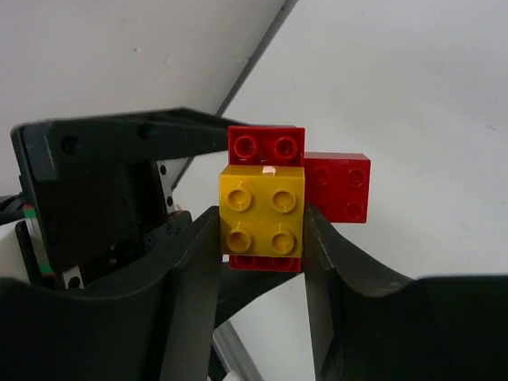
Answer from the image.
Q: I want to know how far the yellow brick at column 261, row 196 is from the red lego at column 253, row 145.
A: 1 inch
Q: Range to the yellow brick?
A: 5 inches
